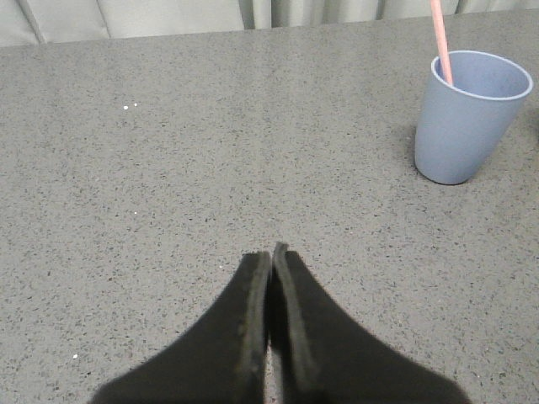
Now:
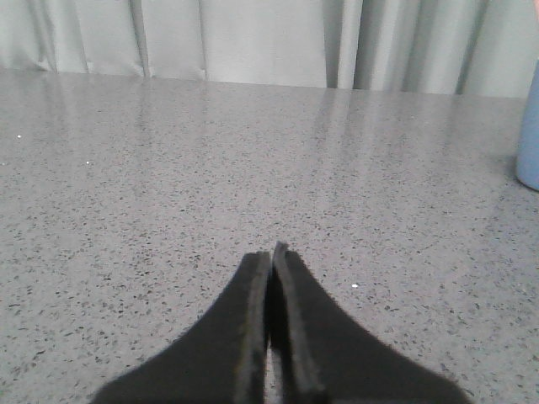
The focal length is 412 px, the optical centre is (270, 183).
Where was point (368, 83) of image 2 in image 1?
[287, 15]
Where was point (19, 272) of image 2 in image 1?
out of view
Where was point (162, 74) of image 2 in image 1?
[58, 38]
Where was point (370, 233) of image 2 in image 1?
hidden
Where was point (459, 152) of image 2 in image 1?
[368, 130]
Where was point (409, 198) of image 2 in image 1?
[318, 213]
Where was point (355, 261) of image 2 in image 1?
hidden
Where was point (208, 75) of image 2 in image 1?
[111, 32]
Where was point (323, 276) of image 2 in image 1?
hidden
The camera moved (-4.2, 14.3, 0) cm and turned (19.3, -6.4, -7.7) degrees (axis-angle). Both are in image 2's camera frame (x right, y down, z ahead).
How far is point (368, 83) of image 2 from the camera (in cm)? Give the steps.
Same point in image 1: (287, 15)
Lens distortion: small
With the camera's turn undone = (287, 15) rotated by (-19.3, 6.4, 7.7) degrees = (343, 167)
Disparity in y = 167 - 83 = 84 px
Pixels from centre = 167 - 183 = -16 px
Depth = (focal length * move down - pixels from centre * move ahead) / disparity = (412 * 14.3 - (-16) * 0) / 84 = (5891.6 - 0) / 84 = 5891.6 / 84 = 70.1 cm
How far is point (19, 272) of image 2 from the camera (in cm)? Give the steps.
Same point in image 1: out of view, so can't triangulate
Depth: about 22.4 cm
